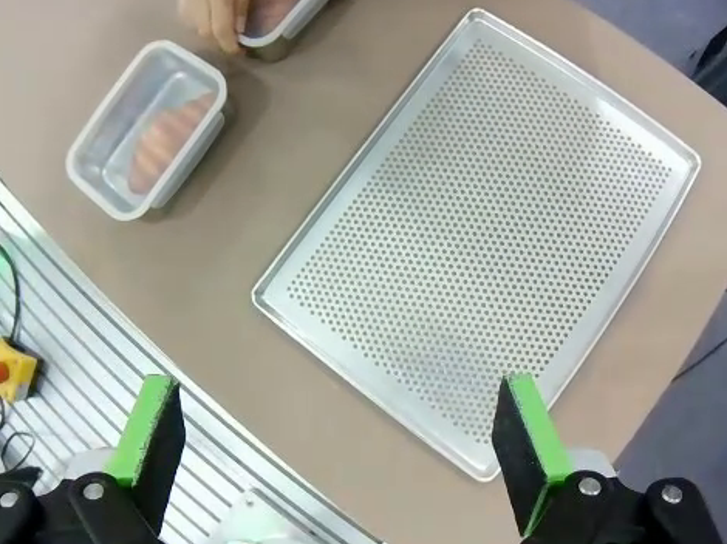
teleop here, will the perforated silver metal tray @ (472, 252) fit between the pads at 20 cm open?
No

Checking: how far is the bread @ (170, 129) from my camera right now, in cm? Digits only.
58.9

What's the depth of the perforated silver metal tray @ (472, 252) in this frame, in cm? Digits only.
54.6

